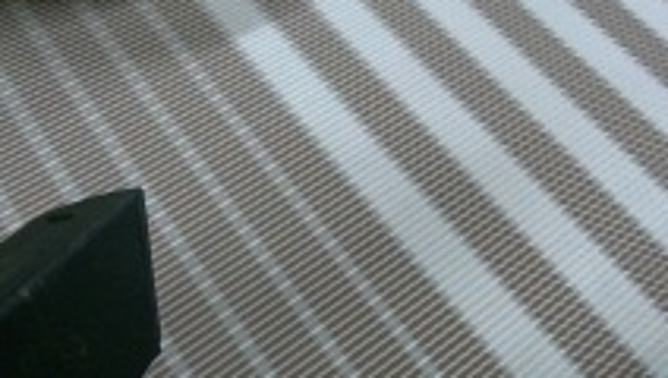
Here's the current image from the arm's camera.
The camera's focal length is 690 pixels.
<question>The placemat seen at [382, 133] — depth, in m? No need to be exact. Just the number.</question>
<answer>0.16</answer>
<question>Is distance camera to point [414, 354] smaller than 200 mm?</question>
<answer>yes</answer>
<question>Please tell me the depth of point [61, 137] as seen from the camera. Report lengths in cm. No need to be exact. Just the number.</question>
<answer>16</answer>
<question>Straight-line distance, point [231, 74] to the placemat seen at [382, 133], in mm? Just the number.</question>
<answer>41</answer>
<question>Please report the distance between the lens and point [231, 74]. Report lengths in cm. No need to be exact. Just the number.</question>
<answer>17</answer>
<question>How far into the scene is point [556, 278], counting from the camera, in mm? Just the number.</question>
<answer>141</answer>
